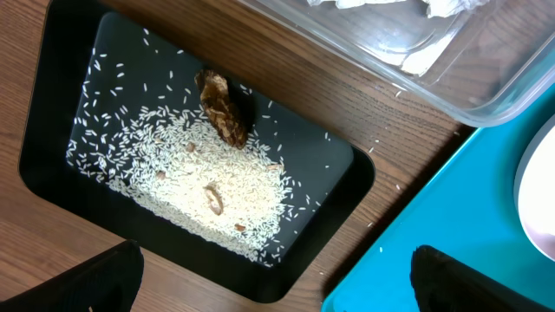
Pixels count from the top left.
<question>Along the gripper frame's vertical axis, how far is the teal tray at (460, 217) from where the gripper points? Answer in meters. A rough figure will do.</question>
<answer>It's 0.10 m down.</answer>
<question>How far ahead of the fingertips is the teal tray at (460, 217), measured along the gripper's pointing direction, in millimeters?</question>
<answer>Something like 145 mm.</answer>
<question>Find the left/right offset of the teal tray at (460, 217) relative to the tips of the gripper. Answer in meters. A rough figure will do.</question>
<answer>0.17 m right.</answer>
